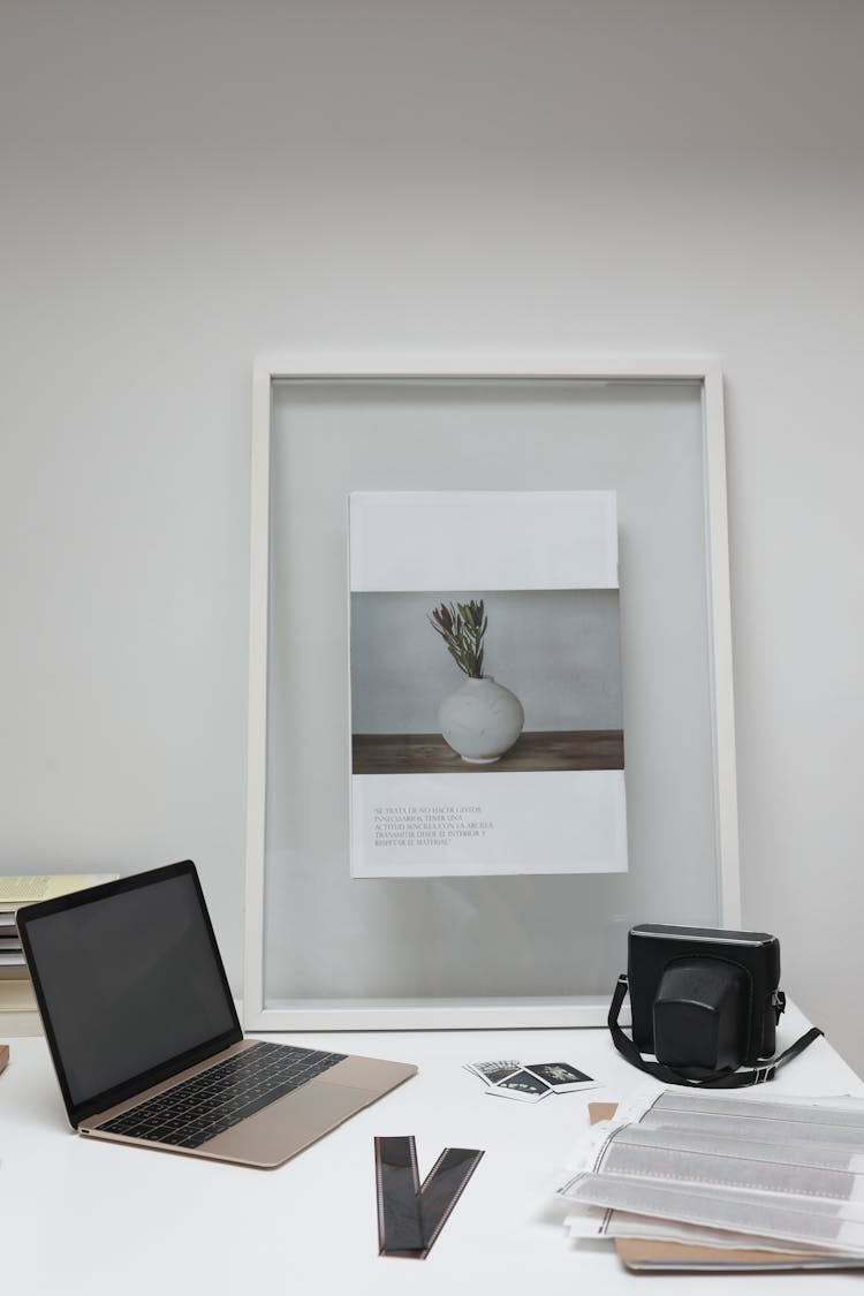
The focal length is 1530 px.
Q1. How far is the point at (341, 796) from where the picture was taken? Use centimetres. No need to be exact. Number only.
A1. 163

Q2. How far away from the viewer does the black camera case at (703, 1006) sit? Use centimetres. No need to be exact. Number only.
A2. 138

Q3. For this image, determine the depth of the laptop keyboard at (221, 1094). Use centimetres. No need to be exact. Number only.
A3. 135

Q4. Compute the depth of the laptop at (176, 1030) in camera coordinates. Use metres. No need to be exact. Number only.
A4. 1.42

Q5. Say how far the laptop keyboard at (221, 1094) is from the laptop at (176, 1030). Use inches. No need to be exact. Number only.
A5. 4

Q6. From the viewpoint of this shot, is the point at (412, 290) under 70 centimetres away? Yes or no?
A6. No

